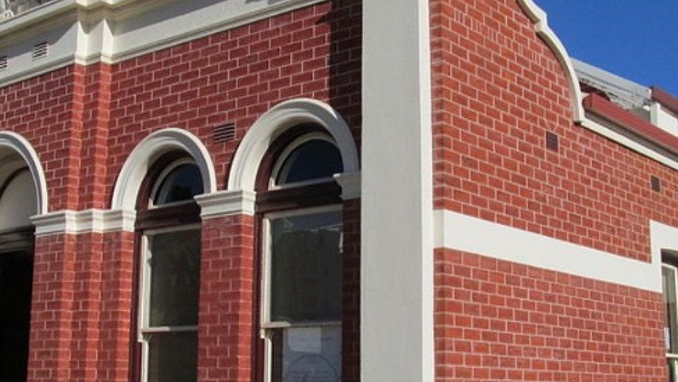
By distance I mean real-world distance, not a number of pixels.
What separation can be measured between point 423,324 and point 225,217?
7.56 ft

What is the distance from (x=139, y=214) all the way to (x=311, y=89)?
2.24 m

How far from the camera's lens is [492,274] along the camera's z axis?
8.53m

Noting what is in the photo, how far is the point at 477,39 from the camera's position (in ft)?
28.9

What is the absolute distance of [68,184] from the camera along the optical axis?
34.4 feet

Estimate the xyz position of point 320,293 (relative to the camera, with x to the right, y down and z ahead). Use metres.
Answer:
(-0.15, 0.79, 8.92)

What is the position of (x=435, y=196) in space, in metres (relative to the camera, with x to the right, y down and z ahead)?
(0.67, 0.04, 8.09)

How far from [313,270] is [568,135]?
2574 millimetres

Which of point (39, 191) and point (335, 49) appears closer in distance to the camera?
point (335, 49)

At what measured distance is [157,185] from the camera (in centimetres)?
1035

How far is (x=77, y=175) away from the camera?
1058 cm

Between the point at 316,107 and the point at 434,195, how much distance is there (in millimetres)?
1339

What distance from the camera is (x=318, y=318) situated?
8.89 metres

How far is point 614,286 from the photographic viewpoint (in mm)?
10283

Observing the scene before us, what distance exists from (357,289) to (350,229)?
45cm

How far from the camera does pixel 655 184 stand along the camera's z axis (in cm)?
1142

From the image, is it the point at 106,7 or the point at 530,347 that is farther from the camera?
the point at 106,7

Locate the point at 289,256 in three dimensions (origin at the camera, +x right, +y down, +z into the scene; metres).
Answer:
(-0.39, 0.52, 9.20)

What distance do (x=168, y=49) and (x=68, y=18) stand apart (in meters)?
1.29

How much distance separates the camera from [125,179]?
10.3 m

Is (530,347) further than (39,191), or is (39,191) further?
(39,191)
